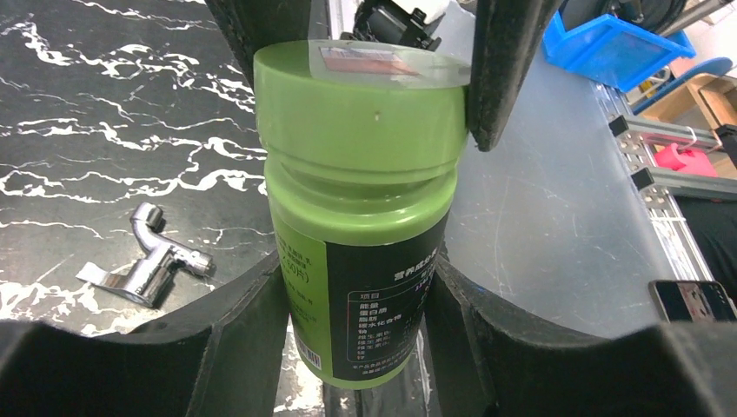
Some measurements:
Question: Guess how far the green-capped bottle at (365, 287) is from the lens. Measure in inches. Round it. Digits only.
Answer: 4

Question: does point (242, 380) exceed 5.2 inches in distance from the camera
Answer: No

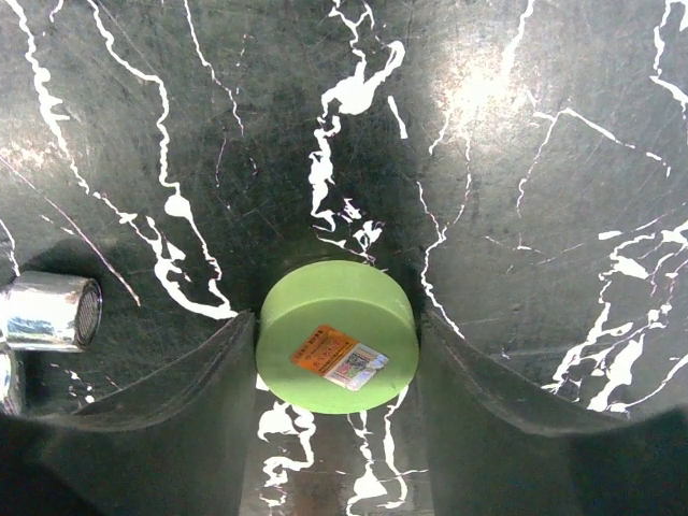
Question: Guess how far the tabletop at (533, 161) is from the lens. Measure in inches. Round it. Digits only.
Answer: 5

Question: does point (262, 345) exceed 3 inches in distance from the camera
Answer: Yes

